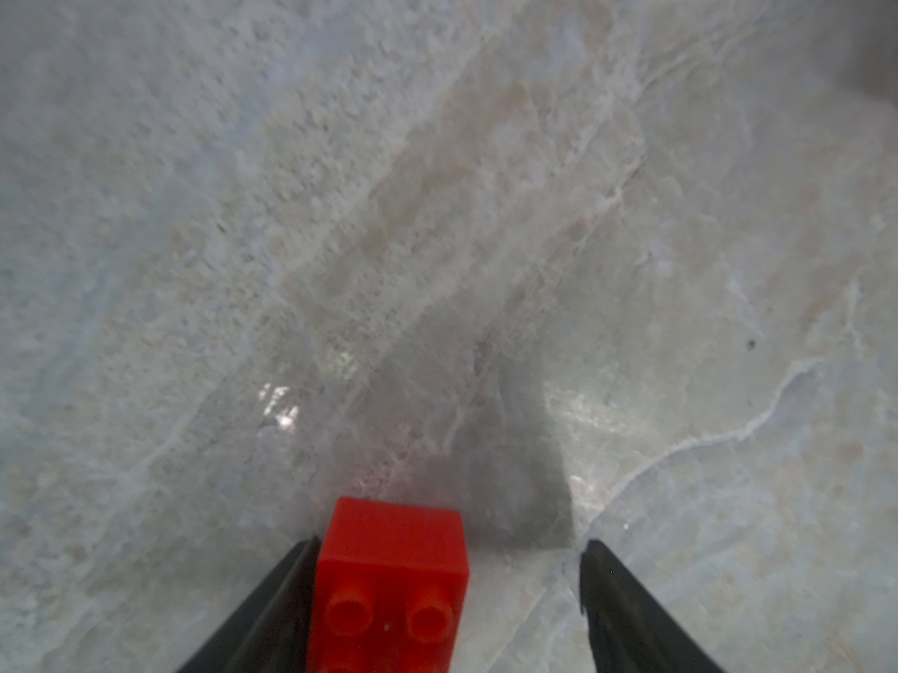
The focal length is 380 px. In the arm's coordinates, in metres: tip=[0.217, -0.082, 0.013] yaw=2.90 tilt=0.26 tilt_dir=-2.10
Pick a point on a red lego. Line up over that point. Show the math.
Red lego: pixel (390, 582)
Spot straight below the gripper: (448, 563)
Error right in the picture ≈ -0.013 m
Error up in the picture ≈ 0.009 m, ignoring height (the point only appears below the landing spot because of the viewpoint)
Picture right, in the arm's axes = (cos(yaw), sin(yaw)) = (cos(2.90), sin(2.90)) = (-0.971, 0.239)
Picture up, in the arm's axes = (-sin(yaw), cos(yaw)) = (-0.239, -0.971)
Move = error right · picture right + error up · picture up = -0.013 · (-0.971, 0.239) + 0.009 · (-0.239, -0.971) = (0.010, -0.012) m
Goal = tip + move = (0.217, -0.082) + (0.010, -0.012) = (0.227, -0.094) m
Distance to move = √(0.010² + (-0.012)²) = 0.016 m
Lined up to begin with (within 0.02 m)? 0.016 < 0.02, so yes
